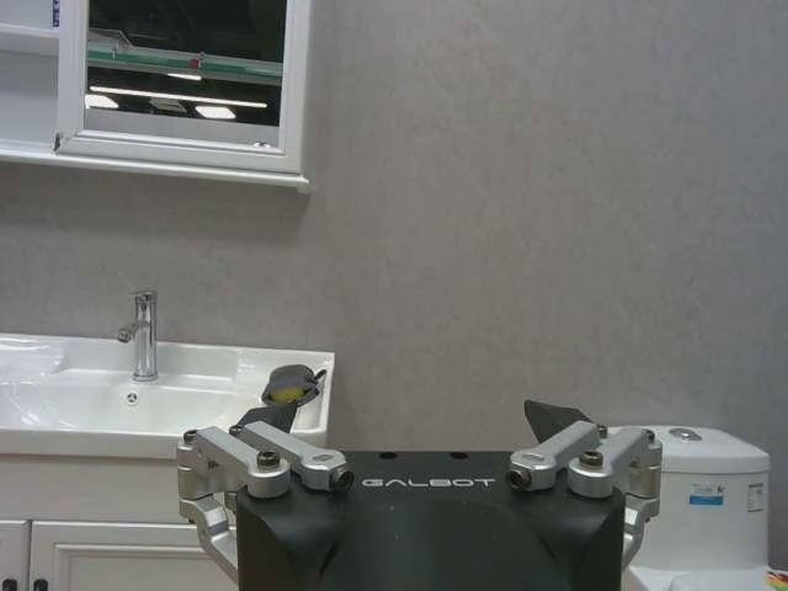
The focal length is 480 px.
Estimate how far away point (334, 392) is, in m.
1.147
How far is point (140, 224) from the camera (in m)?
1.076
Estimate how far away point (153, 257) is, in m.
1.085
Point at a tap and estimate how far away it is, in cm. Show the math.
Location: (140, 331)
Edges: (137, 292), (137, 381)
Size in the image = 381 - 292 = 89 px
Real size: about 19.2 cm
Distance = focal length * real size / size in the image = 480 * 19.2 / 89 = 103.6 cm
